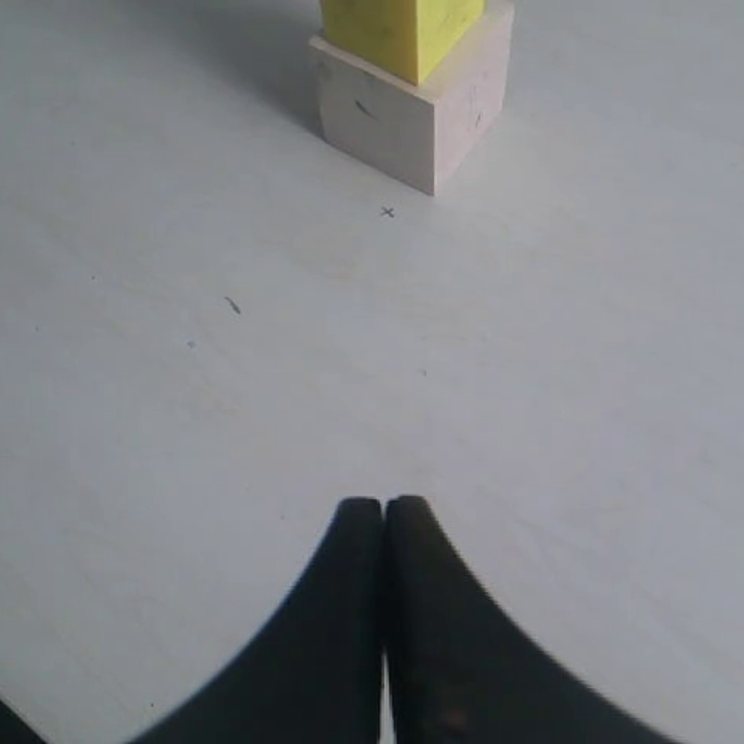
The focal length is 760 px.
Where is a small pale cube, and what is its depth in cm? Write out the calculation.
Location: (402, 127)
Endpoints: (322, 126), (504, 88)
Apparent span = √((504 - 322)² + (126 - 88)²) = 186 px
Actual span ≈ 11.0 cm
Depth = focal length × actual span / apparent span = 760 × 11.0 / 186 = 44.9 cm
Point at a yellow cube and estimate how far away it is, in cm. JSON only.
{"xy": [405, 37], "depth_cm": 36.6}
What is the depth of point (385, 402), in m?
0.403
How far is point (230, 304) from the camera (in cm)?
43.7
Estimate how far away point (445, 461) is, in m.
0.387
